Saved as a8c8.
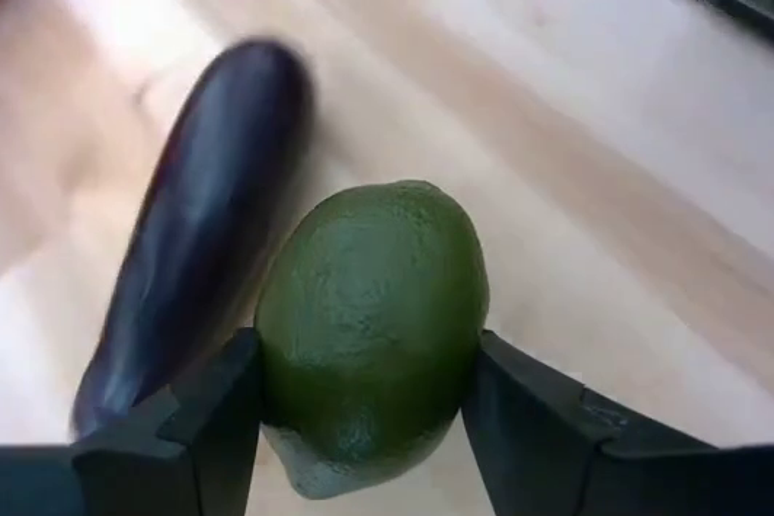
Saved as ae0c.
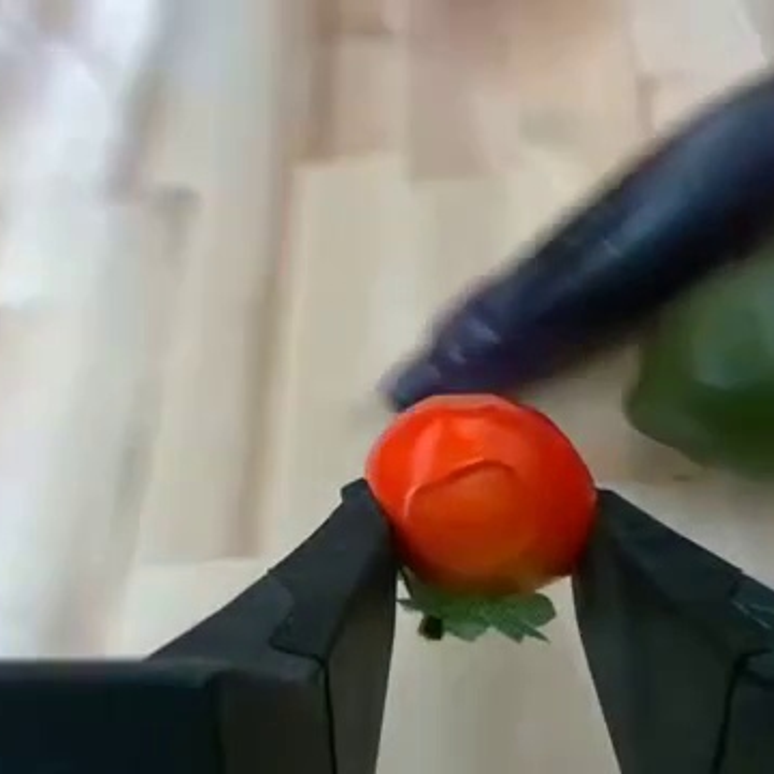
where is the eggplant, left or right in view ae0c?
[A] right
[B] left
A
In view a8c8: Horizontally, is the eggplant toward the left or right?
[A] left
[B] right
A
